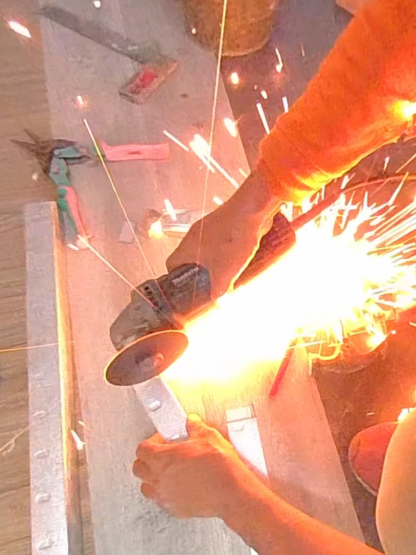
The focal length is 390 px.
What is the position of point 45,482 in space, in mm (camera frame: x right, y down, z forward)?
(-177, 234, 422)

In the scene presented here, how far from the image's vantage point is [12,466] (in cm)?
47.0

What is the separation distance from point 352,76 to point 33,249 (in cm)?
44.2

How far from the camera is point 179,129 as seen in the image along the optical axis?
29.22 inches

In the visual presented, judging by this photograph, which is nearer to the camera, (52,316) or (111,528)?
(111,528)

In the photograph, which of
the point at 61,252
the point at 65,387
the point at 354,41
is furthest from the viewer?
the point at 61,252

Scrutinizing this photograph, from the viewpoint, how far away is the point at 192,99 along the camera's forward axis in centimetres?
78.2

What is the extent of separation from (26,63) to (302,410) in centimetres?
76.1

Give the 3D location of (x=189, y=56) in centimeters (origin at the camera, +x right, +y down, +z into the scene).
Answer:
(-1.9, -38.1, 82.8)

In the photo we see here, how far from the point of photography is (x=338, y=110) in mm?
361

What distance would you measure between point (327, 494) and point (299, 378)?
14.9 centimetres

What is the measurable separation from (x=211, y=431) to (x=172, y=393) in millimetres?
96

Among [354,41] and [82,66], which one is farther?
[82,66]

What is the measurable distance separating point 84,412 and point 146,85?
1.898 feet

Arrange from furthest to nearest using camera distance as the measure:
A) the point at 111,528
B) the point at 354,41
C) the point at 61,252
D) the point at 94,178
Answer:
the point at 94,178 > the point at 61,252 > the point at 111,528 > the point at 354,41

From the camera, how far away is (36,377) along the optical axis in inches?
19.19

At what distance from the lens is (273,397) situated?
48.6 cm

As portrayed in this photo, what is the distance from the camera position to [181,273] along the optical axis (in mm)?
460

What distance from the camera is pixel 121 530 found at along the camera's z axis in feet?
1.377

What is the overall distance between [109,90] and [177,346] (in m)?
0.516

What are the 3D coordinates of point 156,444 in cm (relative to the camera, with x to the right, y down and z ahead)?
(-5.4, 19.0, 40.9)

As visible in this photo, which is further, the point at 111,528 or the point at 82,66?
the point at 82,66

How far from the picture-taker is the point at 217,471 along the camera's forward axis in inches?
13.94
